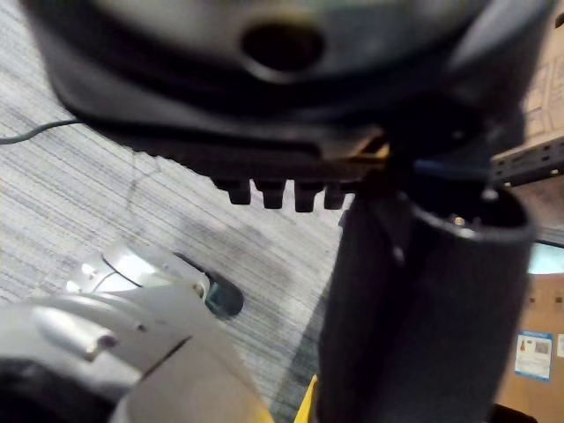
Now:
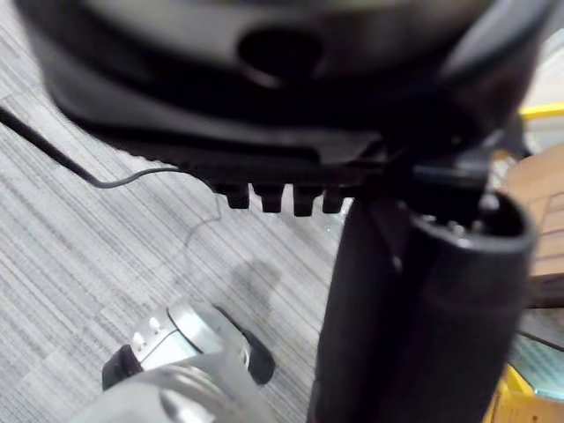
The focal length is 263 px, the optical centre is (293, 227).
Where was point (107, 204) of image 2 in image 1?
[15, 164]
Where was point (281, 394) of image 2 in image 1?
[255, 317]
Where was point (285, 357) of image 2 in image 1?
[255, 288]
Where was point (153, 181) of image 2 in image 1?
[66, 132]
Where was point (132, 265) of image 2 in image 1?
[66, 227]
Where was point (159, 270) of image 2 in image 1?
[100, 228]
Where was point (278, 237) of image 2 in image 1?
hidden
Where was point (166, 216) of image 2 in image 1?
[91, 169]
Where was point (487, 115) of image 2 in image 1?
on the gripper
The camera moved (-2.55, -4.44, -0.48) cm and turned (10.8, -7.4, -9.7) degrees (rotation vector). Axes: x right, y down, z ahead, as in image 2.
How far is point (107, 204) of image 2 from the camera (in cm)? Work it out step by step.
In image 1: (15, 164)
Lens distortion: small
With the camera's turn undone = (15, 164) rotated by (-10.8, 7.4, 9.7) degrees = (95, 182)
Disparity in y = 182 - 204 = -22 px
Pixels from centre = 182 - 227 = -45 px
Depth = (focal length * move down - pixels from centre * move ahead) / disparity = (263 * (-4.44) - (-45) * (-0.48)) / (-22) = (-1167.72 - 21.6) / (-22) = -1189.32 / (-22) = 54.1 cm
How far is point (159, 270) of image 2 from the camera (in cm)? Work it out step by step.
In image 1: (100, 228)
Lens distortion: small
With the camera's turn undone = (100, 228) rotated by (-10.8, 7.4, 9.7) degrees = (145, 248)
Disparity in y = 248 - 270 = -22 px
Pixels from centre = 248 - 227 = 21 px
Depth = (focal length * move down - pixels from centre * move ahead) / disparity = (263 * (-4.44) - 21 * (-0.48)) / (-22) = (-1167.72 - (-10.08)) / (-22) = -1157.64 / (-22) = 52.6 cm
